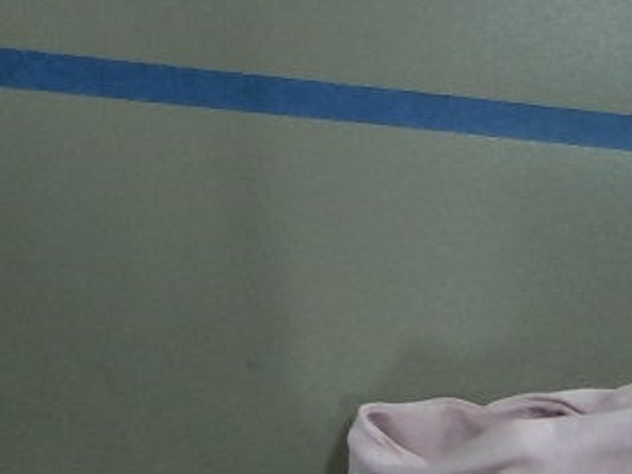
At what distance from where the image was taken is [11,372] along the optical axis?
22.0 cm

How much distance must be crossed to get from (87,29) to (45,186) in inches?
1.62

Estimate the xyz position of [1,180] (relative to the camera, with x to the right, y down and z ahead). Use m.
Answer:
(-0.074, -0.013, 0.227)

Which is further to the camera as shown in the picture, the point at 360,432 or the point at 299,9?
the point at 299,9

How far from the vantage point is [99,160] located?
0.753ft

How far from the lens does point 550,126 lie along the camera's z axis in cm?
24.0

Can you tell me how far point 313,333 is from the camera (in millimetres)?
226

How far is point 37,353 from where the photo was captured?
0.221 meters

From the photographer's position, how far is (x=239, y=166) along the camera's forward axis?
0.761 feet

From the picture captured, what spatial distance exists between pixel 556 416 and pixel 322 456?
0.184 ft

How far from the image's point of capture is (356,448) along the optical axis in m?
0.217

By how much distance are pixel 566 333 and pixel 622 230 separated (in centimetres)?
3.1

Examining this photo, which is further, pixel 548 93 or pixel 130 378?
pixel 548 93

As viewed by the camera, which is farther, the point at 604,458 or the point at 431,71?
the point at 431,71

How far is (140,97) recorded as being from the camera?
23.2 centimetres

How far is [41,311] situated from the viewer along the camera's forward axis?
8.74 inches

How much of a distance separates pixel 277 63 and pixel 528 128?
0.067 metres

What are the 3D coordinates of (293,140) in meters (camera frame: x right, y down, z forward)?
(-0.005, -0.024, 0.234)

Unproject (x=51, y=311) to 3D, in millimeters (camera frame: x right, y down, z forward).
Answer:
(-60, 17, 222)

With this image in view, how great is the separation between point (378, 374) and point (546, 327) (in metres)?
0.043
